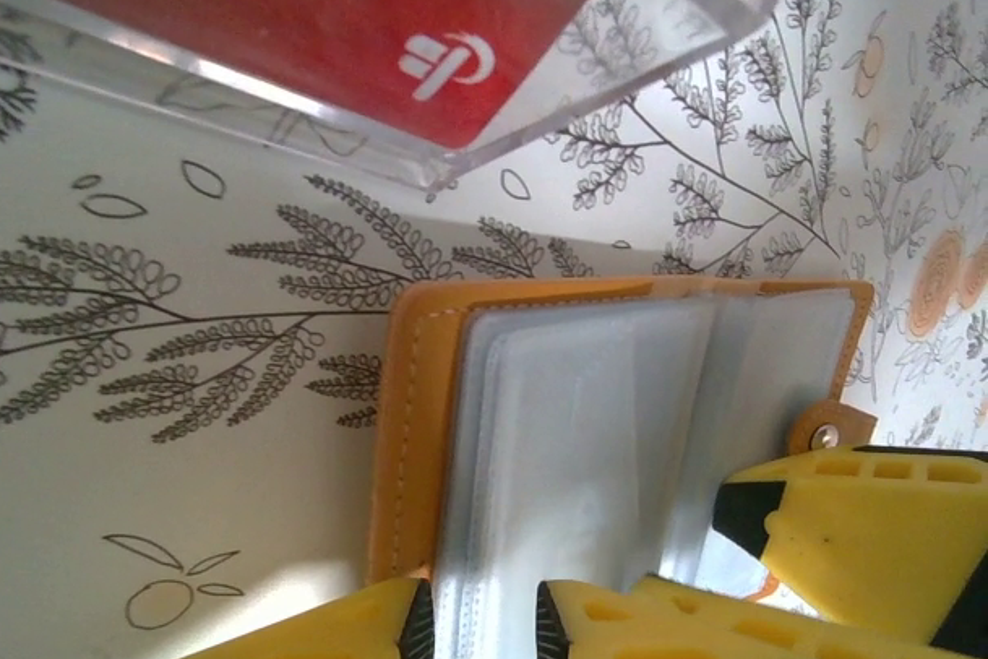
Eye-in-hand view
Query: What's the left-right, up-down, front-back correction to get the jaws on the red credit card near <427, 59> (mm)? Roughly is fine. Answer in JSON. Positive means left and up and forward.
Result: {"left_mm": 7, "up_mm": 73, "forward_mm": 9}
